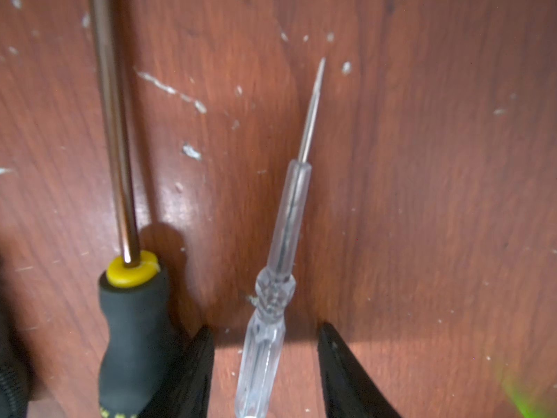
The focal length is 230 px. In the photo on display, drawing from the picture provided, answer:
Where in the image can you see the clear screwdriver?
(273, 289)

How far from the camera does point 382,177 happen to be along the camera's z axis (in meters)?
0.073

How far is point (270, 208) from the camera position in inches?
2.88

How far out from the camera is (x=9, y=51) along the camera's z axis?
2.11 inches

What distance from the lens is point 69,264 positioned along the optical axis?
7.6 centimetres

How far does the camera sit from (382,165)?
0.234ft

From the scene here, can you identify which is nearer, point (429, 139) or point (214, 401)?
point (429, 139)

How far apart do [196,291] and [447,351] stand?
11.0cm

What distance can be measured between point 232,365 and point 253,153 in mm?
84

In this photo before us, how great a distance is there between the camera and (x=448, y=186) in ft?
0.248

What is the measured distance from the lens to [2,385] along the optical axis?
0.270 ft

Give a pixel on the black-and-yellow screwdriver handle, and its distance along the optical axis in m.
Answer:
(133, 343), 0.070 m

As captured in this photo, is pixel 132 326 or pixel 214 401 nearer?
pixel 132 326

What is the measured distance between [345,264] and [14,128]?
104 millimetres

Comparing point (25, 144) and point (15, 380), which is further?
point (15, 380)

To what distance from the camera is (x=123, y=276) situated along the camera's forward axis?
66 millimetres

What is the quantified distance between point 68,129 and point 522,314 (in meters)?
0.172

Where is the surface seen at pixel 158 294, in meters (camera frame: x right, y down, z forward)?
(-0.037, 0.024, 0.071)

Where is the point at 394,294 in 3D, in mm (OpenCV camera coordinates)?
(43, 30, 90)
